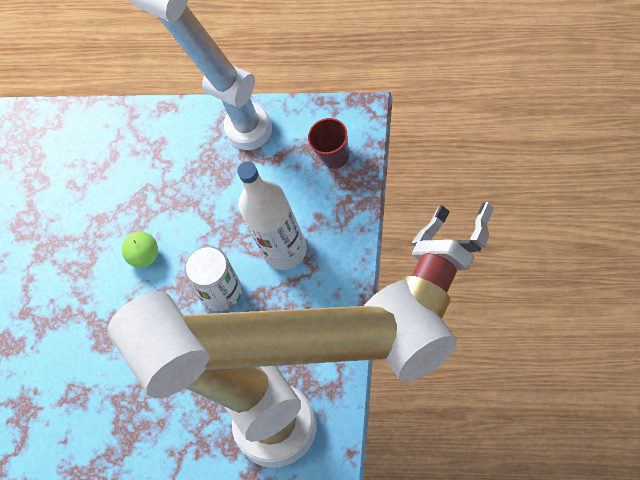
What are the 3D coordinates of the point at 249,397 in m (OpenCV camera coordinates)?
(-0.105, 0.235, 2.997)

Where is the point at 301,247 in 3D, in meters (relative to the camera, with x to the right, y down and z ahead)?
(-0.031, 0.012, 3.330)

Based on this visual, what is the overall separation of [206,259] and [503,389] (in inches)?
37.53

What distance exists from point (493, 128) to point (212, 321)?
157.5 centimetres

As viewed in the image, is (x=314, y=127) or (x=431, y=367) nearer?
(x=431, y=367)

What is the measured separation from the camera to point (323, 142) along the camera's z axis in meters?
3.41

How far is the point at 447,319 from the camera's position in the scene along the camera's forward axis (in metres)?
4.08

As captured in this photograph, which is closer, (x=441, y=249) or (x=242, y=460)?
(x=441, y=249)

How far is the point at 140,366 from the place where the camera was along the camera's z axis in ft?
9.00

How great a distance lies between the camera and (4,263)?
3.45 metres

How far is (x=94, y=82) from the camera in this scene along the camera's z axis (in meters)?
4.46

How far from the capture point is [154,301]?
109.10 inches

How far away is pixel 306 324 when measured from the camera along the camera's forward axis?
2.84 meters

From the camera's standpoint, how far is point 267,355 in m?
2.82

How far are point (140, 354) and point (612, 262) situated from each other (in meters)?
1.57

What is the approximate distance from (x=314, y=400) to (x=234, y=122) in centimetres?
50.3

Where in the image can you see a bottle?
[270,219]

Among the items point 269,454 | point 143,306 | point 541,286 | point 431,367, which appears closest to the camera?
point 143,306

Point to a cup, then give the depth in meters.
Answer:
[330, 142], 3.423 meters
